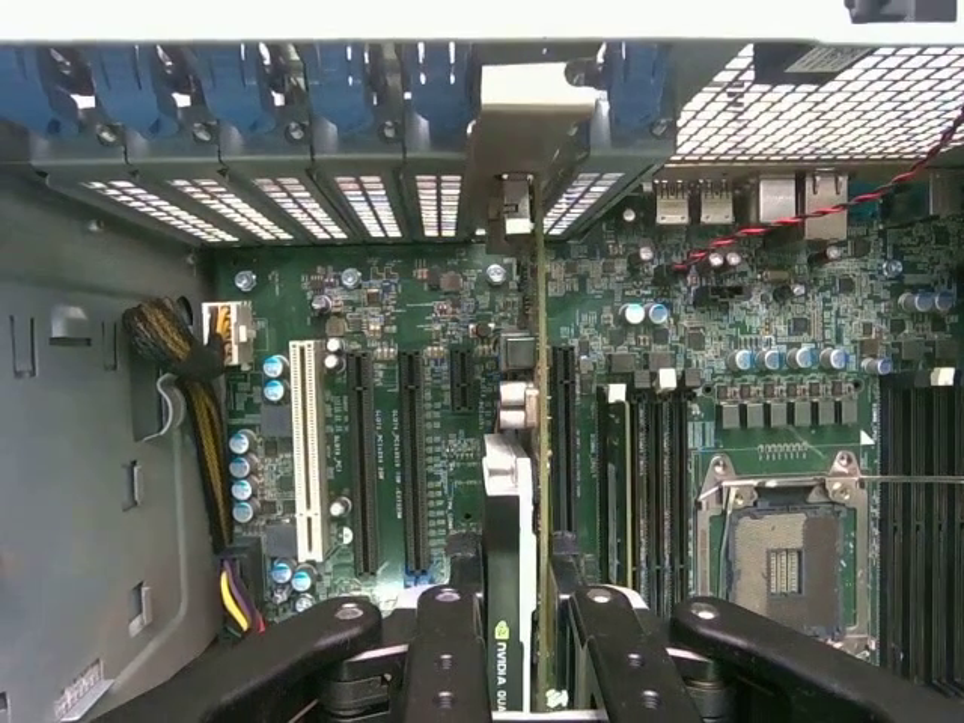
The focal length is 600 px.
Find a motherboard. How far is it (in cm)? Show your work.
Position in the image: (717, 380)
Endpoints: (228, 403), (886, 434)
Apparent span = sqrt((886 - 228)**2 + (434 - 403)**2) = 659 px
Physical span ~ 27.9 cm
Distance from the camera = focal length * physical span / apparent span = 600 * 27.9 / 659 = 25.4 cm
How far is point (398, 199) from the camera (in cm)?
16.9
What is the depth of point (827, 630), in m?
0.255
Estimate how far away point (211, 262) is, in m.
0.237
